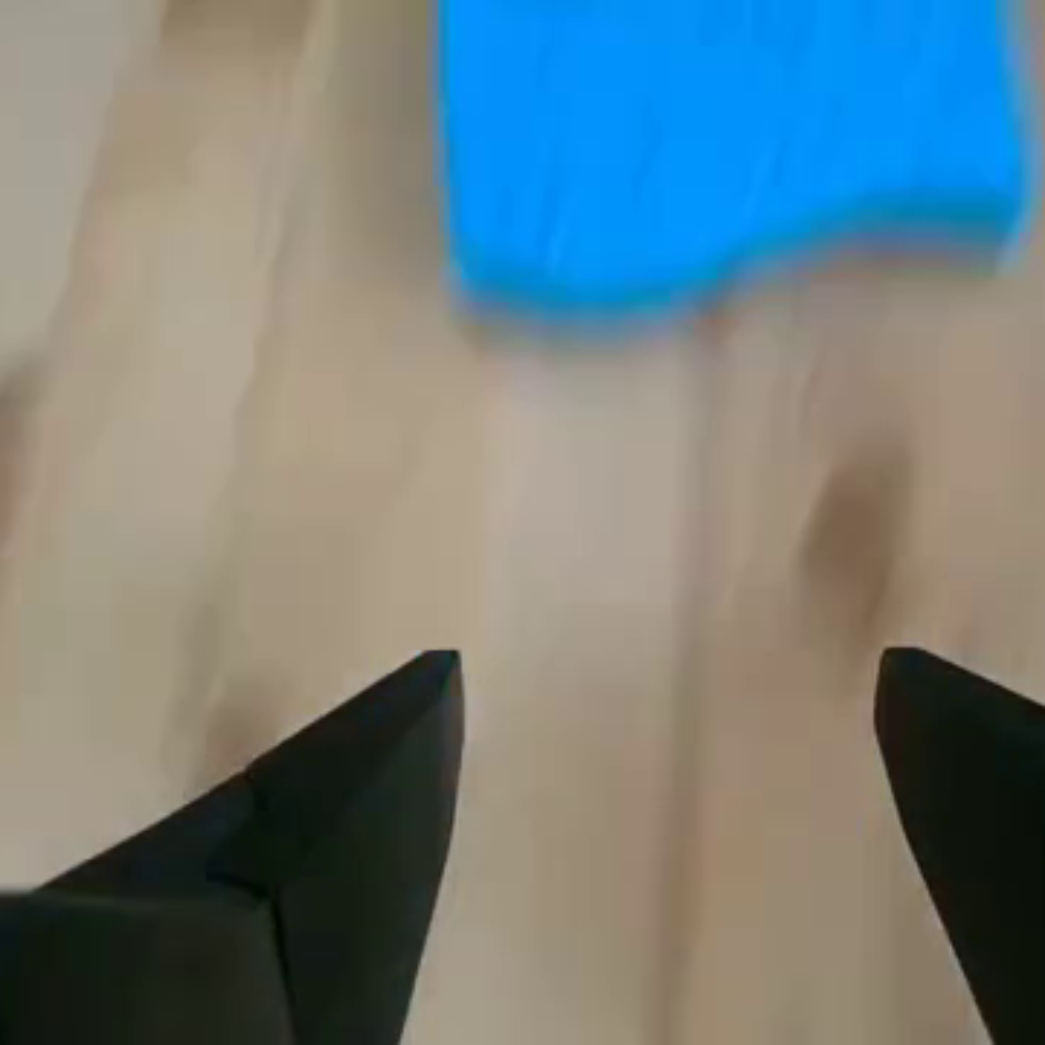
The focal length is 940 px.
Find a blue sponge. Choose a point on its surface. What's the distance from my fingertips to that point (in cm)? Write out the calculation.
Where the fingertips would meet: at (686, 685), depth ≈ 10.9 cm
Blue sponge: at (683, 134), depth ≈ 16.8 cm
Ahead = object depth - fingertip depth = 16.8 - 10.9 = 5.9 cm
Right of the fingertips ≈ 0.5 cm
Down from the fingertips ≈ -8.8 cm
Straight-line distance = sqrt(ahead^2 + right^2 + down^2) = sqrt(5.9^2 + 0.5^2 + (-8.8)^2) = 10.6 cm
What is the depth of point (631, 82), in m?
0.170
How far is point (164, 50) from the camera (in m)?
0.192
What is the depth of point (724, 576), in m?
0.168
